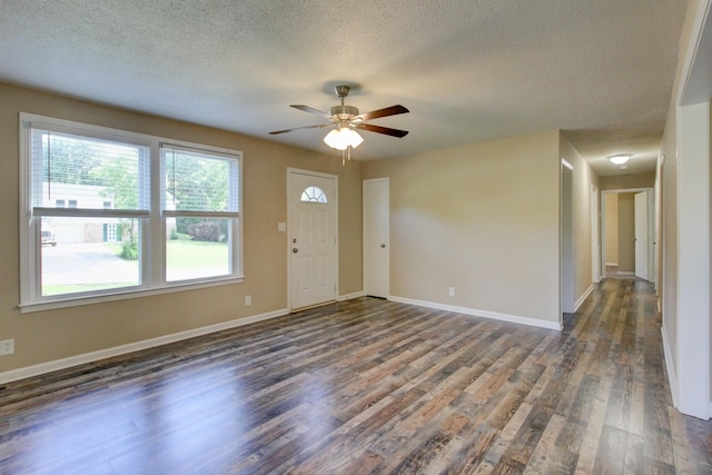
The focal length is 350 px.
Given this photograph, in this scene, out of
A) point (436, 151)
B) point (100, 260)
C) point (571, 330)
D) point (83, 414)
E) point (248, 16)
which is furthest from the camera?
point (436, 151)

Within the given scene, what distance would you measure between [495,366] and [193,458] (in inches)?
99.1

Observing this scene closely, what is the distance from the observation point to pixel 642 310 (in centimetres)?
518

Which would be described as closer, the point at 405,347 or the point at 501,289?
the point at 405,347

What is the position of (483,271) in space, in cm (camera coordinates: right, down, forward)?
(179, 48, 489)

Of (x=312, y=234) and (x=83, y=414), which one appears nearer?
(x=83, y=414)

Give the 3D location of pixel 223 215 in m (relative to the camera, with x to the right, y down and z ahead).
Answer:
(-1.67, -0.28, 4.37)

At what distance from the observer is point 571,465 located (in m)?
1.88

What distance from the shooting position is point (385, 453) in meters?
2.00

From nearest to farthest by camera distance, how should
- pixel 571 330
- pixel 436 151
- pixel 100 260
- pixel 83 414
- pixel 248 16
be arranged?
pixel 248 16 → pixel 83 414 → pixel 100 260 → pixel 571 330 → pixel 436 151

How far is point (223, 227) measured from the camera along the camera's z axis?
14.6 feet

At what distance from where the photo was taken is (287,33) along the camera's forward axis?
2.17m

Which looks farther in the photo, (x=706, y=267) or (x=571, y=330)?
(x=571, y=330)

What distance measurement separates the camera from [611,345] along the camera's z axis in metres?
3.74

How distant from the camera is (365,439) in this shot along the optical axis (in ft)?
6.97

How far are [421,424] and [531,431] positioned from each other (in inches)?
26.9

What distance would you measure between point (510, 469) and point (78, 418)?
2.75 m

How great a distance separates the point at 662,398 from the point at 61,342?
501 cm

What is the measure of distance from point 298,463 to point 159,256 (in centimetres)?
286

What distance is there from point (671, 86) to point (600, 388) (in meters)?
2.58

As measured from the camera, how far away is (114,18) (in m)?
2.03

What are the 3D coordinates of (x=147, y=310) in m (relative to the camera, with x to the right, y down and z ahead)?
(-2.23, 0.79, 3.73)

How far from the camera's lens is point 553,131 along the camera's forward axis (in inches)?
167
